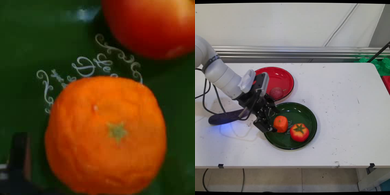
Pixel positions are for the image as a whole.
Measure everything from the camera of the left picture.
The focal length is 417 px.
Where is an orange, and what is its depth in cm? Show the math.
Location: (105, 135)
Edges: (45, 136), (166, 136)
Apparent size = 166 - 45 = 121 px
Real size ≈ 6.0 cm
Distance = focal length × real size / apparent size = 417 × 6.0 / 121 = 20.7 cm
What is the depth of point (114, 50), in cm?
26.3
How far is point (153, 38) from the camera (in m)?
0.220
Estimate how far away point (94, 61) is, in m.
0.260
